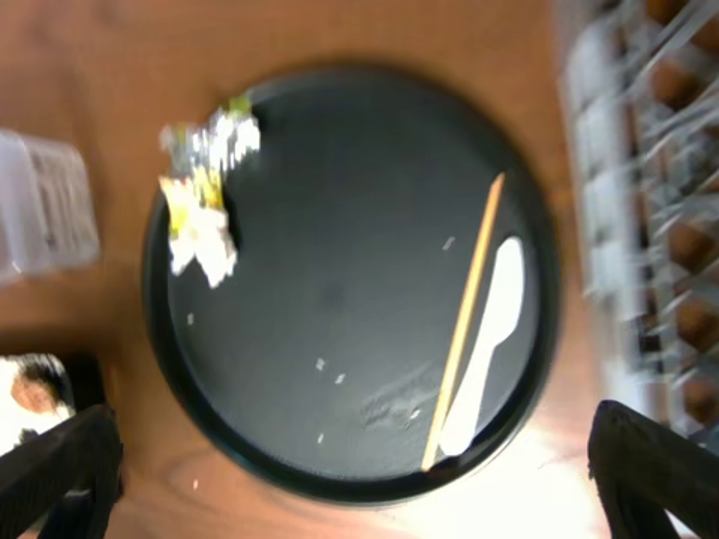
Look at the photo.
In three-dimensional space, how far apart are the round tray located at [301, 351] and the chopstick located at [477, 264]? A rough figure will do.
17cm.
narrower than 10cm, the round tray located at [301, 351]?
No.
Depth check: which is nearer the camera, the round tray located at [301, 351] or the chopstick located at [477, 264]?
The chopstick.
